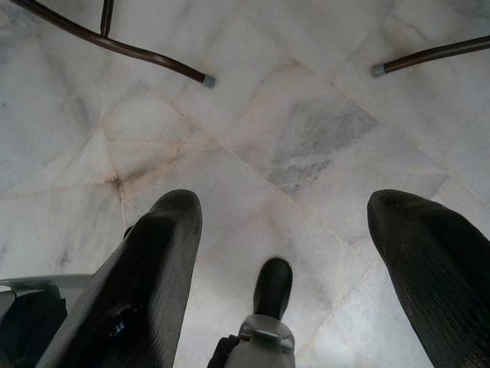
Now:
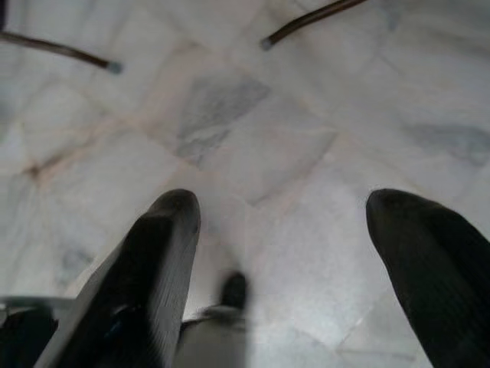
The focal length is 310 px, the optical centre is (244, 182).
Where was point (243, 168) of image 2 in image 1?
[342, 203]
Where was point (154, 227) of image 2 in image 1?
on the gripper
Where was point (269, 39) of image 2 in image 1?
[383, 67]
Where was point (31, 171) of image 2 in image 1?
[113, 182]
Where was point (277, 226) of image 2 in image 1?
[375, 269]
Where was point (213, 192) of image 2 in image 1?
[309, 225]
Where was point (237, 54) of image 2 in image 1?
[341, 79]
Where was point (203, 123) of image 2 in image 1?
[301, 151]
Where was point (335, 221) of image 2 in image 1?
hidden
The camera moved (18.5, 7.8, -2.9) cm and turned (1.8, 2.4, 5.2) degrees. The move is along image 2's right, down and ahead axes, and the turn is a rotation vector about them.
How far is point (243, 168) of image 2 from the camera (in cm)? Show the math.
Same point in image 1: (342, 203)
Lens distortion: small
Without the rotation = (342, 203) rotated by (-1.8, -2.4, -5.2) degrees = (330, 204)
Disparity in x = 330 − 243 = 87 px
Pixels from centre = 330 − 244 = 86 px
Depth = (focal length × move right − pixels from centre × move ahead) ÷ disparity = (310 × 18.5 − 86 × (-2.9)) ÷ 87 = (5735 − (-249.4)) ÷ 87 = 5984.4 ÷ 87 = 68.8 cm
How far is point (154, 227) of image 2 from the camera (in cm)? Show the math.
Same point in image 1: it moves with the camera, so can't triangulate
Depth ≈ 7.1 cm
